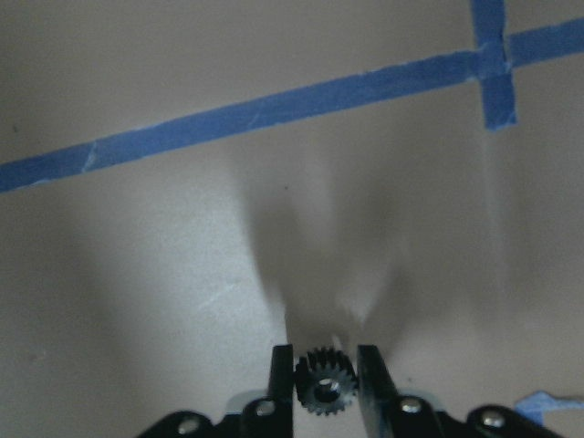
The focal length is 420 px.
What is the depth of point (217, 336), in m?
0.165
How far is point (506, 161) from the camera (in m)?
0.139
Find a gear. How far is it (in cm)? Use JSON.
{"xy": [325, 373], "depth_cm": 14.5}
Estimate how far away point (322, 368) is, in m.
0.146
